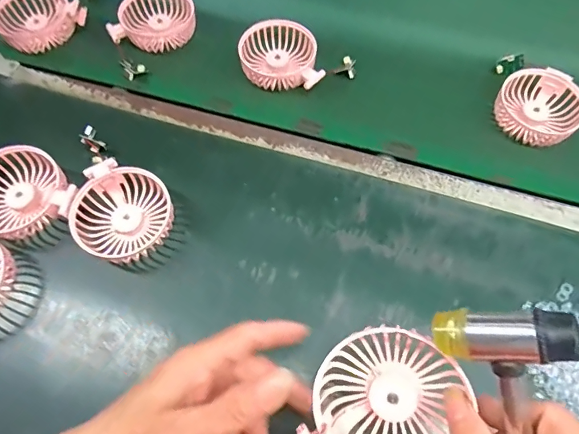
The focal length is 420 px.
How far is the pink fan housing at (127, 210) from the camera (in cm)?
39.6
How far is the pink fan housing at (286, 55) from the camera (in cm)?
49.4
